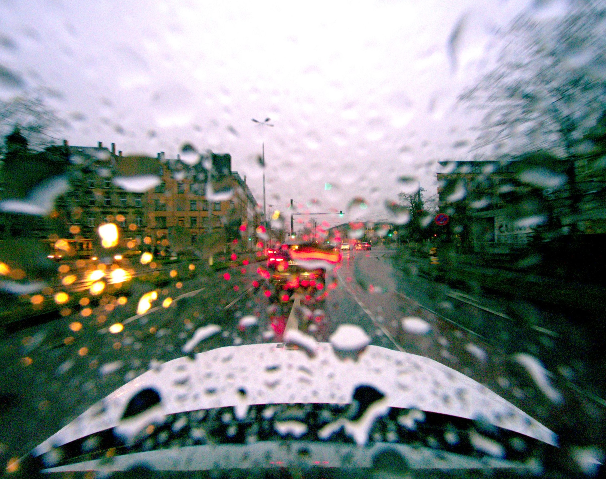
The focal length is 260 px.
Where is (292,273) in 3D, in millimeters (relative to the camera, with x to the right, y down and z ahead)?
(-346, 994, 7769)

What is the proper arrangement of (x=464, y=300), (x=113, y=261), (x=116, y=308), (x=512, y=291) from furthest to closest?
(x=113, y=261) > (x=512, y=291) > (x=464, y=300) > (x=116, y=308)

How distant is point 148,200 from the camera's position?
5007 cm

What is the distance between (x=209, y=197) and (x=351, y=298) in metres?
12.3

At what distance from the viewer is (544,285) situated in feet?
28.1

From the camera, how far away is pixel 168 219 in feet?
166

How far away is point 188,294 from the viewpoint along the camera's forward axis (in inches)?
308

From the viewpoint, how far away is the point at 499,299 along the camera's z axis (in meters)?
7.53

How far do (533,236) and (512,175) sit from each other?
4239mm

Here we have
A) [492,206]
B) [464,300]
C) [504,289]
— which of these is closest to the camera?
[464,300]

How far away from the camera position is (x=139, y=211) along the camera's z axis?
49.8 meters

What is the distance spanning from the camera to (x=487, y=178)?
1252cm

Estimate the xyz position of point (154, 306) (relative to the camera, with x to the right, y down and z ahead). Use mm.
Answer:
(-3715, 1648, 6414)

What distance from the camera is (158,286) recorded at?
9096mm

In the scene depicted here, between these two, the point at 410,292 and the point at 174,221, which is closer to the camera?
the point at 410,292

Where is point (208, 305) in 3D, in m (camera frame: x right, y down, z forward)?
(-2.38, 1.63, 6.48)

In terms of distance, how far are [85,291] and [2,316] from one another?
8.58 feet

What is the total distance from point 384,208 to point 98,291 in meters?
33.6

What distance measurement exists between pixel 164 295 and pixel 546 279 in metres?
13.3

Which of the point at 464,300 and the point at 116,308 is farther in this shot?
the point at 464,300

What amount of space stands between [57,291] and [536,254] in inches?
820

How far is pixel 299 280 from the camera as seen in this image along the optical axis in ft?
25.5

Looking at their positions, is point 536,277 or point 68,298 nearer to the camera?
point 68,298
